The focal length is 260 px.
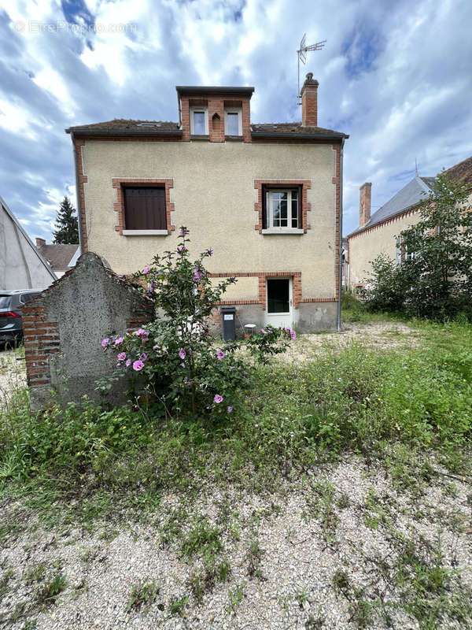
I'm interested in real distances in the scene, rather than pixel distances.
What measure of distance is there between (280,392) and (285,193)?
7215 mm

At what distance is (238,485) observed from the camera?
6.95 ft

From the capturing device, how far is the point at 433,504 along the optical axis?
1.90 meters

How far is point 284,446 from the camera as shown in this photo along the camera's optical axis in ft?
8.22

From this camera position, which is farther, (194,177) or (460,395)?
(194,177)

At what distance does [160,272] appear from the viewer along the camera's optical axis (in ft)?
9.62

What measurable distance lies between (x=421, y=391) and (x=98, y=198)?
8.97 metres

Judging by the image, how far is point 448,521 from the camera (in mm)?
1761

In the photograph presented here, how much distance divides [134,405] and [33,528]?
133 cm

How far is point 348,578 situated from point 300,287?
768cm

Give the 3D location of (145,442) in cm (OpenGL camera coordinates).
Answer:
(-92, -129, -262)

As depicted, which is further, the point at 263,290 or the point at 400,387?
the point at 263,290

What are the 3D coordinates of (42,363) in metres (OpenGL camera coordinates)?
(-2.20, -0.55, -2.92)

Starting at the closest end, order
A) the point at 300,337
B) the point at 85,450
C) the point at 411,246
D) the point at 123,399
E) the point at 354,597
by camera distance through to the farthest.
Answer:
the point at 354,597 < the point at 85,450 < the point at 123,399 < the point at 300,337 < the point at 411,246

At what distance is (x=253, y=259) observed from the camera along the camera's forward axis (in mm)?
8312

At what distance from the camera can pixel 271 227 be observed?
27.8 ft

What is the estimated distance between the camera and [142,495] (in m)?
2.02

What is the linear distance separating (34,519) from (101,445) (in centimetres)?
62

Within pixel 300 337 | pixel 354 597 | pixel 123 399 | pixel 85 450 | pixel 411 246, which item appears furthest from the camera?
pixel 411 246

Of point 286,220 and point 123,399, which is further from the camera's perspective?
point 286,220

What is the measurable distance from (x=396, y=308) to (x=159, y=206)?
1042 centimetres

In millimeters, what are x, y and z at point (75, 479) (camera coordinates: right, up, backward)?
(-1357, -1391, -2170)

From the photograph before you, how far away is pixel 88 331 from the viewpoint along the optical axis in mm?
2977
